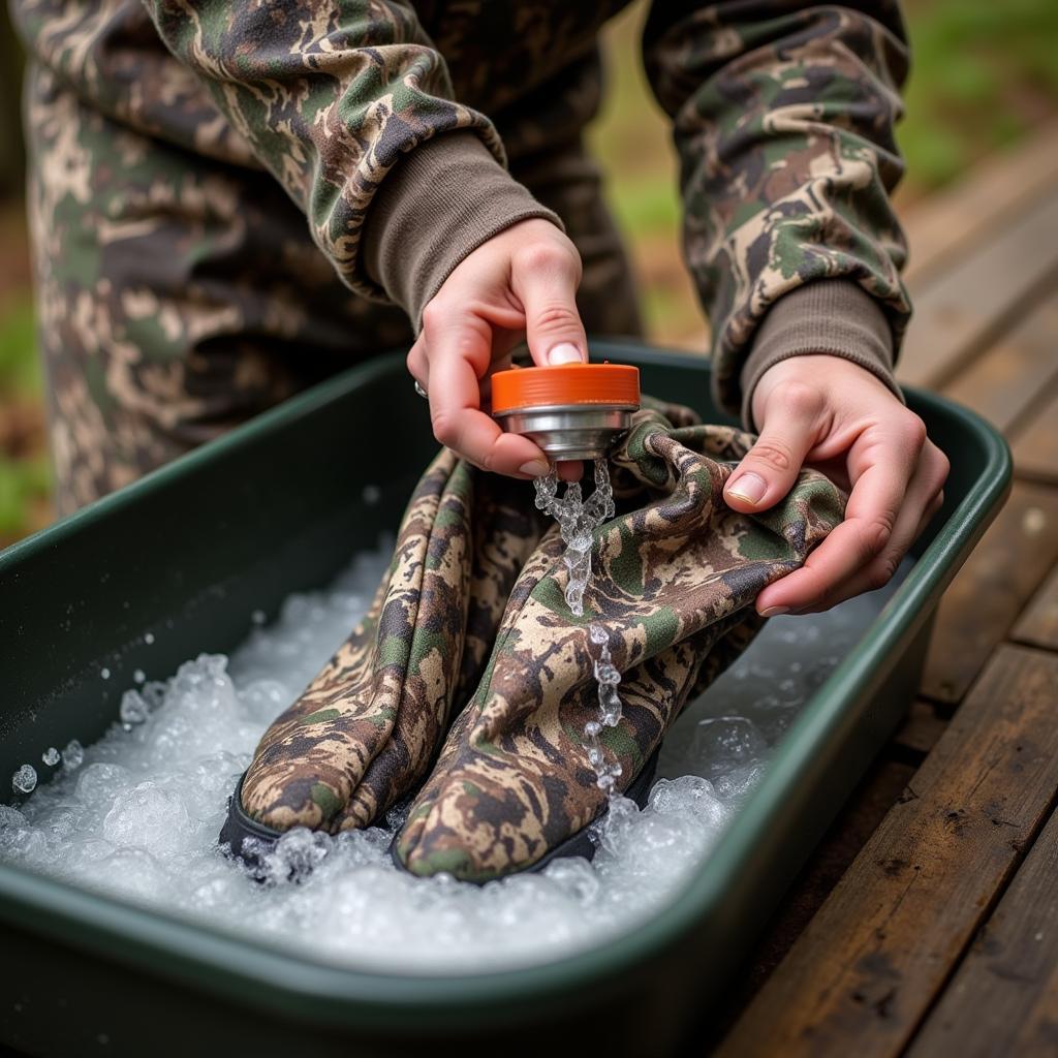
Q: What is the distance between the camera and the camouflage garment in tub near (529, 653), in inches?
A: 31.7
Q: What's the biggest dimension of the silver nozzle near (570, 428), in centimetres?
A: 5.4
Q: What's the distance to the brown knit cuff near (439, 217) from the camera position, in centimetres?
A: 88.6
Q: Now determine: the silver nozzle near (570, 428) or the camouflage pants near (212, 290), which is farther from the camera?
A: camouflage pants
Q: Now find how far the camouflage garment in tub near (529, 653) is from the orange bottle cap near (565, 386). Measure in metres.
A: 0.113
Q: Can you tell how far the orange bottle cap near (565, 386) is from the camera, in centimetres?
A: 81.0
